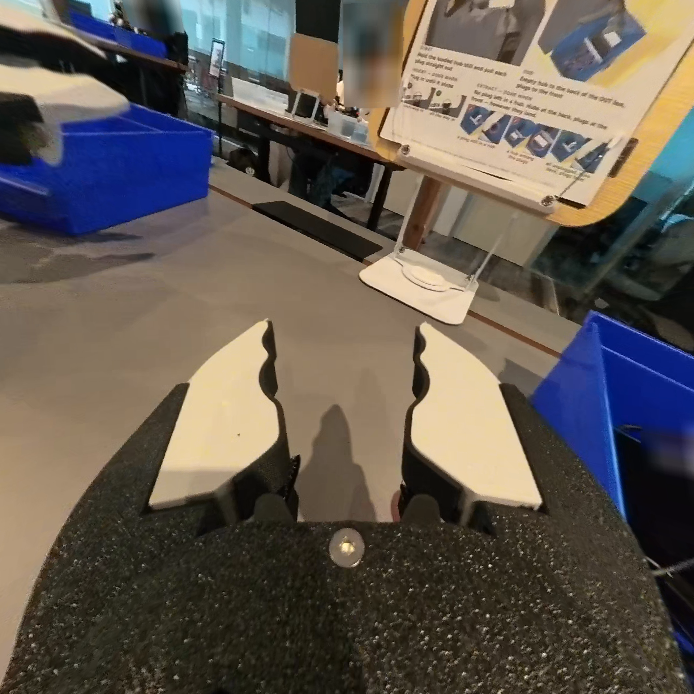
- camera-to-point (15, 525) distance: 5 inches
- farther item, point (559, 242) vs point (199, 373): Point (559, 242)
- point (615, 75) camera depth: 12 inches
- depth at point (311, 75): 64 inches
- real distance point (427, 33) to point (15, 525): 23 inches
